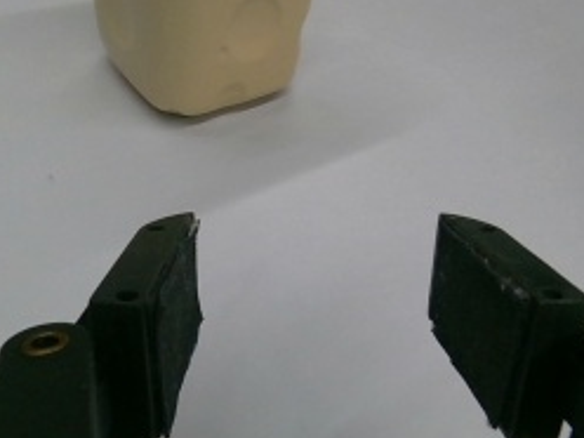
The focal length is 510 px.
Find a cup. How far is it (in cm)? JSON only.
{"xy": [203, 36], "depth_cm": 20.5}
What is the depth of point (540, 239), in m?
0.23
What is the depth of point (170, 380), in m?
0.09
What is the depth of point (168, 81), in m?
0.22
